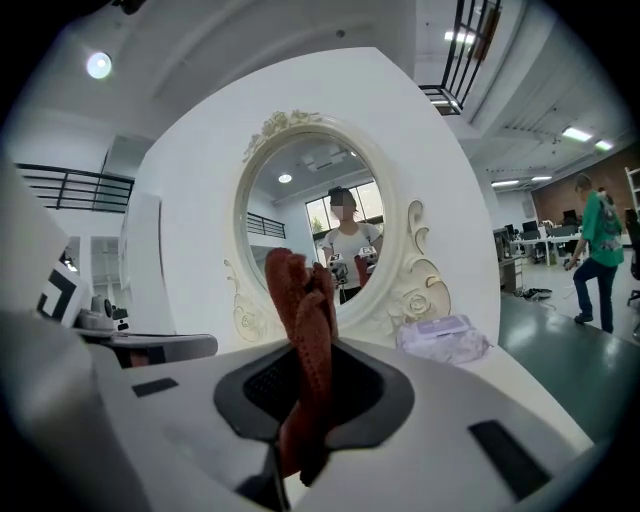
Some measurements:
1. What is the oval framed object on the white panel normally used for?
Seeing your reflection
2. How far back from the lens is the cloth @ (305,331)? No need to be exact.
87 mm, roughly.
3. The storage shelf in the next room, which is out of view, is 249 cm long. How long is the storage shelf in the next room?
The storage shelf in the next room is 249 cm long.
4. How far away does the surface at (420,205) sit from the point where this was shot? No need to be exact.
The depth is 294 mm.
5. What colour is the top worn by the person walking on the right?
Green
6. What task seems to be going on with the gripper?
The gripper seems to be holding up a reddish-brown cloth in front of a mirror.
